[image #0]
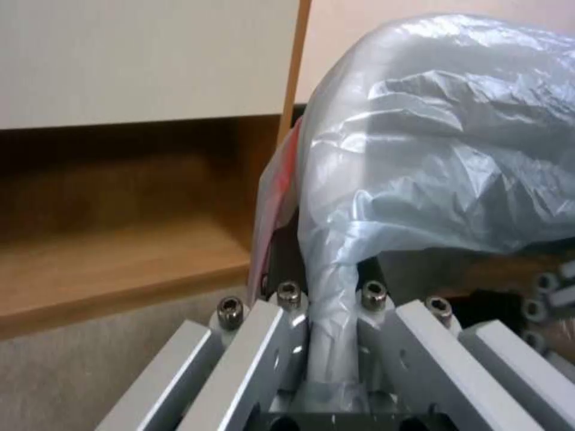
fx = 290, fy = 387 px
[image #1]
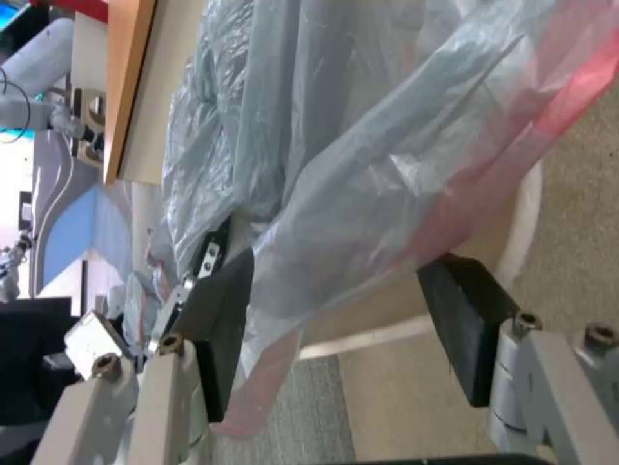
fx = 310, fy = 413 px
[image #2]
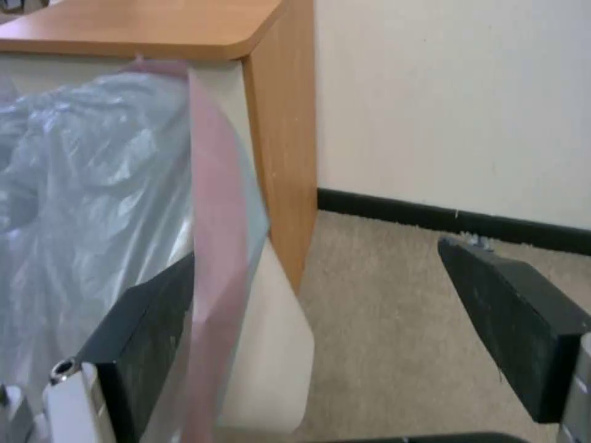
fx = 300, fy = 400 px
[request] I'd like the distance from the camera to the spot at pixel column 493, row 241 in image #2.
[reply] 725mm.
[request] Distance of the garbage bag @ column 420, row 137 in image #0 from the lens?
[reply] Roughly 136mm from the viewpoint.
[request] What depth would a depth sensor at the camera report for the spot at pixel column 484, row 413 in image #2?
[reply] It's about 504mm away.
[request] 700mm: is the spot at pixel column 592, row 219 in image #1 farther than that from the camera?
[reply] No.
